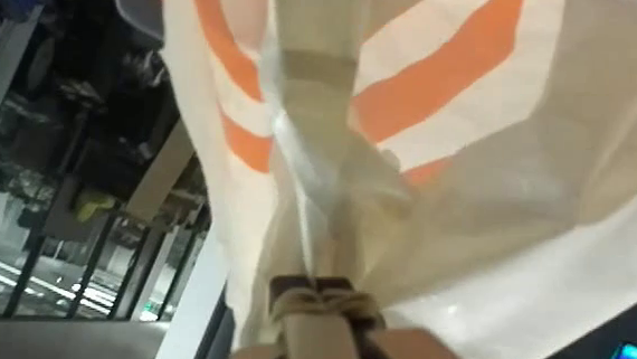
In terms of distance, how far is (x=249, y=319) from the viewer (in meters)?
0.14

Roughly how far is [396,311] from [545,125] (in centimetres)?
3.9

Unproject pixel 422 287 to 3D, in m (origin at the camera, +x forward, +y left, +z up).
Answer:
(0.147, -0.017, -0.019)

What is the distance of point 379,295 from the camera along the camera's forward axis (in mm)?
143

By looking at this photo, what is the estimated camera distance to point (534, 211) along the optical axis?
0.482 ft

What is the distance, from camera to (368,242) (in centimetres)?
14.3

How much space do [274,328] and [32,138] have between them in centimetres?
573.7

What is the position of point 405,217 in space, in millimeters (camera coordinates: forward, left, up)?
(142, -14, -6)

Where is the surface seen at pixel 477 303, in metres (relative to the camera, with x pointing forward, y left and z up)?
(0.153, -0.028, -0.022)

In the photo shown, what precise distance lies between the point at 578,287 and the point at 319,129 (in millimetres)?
59

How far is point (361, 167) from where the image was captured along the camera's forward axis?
0.452 feet

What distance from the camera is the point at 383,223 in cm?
14.2

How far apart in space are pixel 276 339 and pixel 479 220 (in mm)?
40

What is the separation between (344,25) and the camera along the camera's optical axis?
0.13 m

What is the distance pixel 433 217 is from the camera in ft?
0.47

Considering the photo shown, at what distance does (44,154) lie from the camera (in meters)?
5.66
